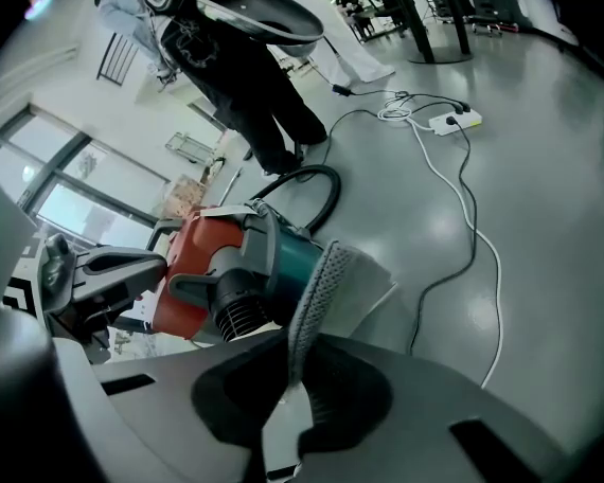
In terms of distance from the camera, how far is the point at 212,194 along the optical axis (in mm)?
2036

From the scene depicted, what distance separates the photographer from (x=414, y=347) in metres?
0.296

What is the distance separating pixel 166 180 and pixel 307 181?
124.80 inches

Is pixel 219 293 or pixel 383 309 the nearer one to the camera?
pixel 219 293

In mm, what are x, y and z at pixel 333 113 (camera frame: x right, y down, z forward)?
(216, -866, 938)

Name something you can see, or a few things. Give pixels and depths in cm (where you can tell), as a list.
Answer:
- white cable [489,243]
- person [250,86]
- power strip [451,120]
- black hose [335,190]: 60.8 cm
- red vacuum cleaner [192,264]: 16.2 cm
- floor [547,244]

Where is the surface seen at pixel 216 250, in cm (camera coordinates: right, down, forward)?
(-11.0, 1.1, 19.2)

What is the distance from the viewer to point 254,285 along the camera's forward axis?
0.175m

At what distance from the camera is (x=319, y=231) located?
0.617m

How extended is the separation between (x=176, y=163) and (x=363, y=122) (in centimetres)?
341.1

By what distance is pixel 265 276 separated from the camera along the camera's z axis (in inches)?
8.62

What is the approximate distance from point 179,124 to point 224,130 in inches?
44.06

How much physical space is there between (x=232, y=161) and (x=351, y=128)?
6.135 ft

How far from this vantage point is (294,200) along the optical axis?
0.788 metres

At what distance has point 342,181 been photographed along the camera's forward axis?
64.3 cm

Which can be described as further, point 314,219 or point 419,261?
point 314,219

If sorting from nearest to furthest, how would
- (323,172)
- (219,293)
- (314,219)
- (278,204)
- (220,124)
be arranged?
(219,293) → (314,219) → (323,172) → (278,204) → (220,124)

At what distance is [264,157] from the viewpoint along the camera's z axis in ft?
2.595
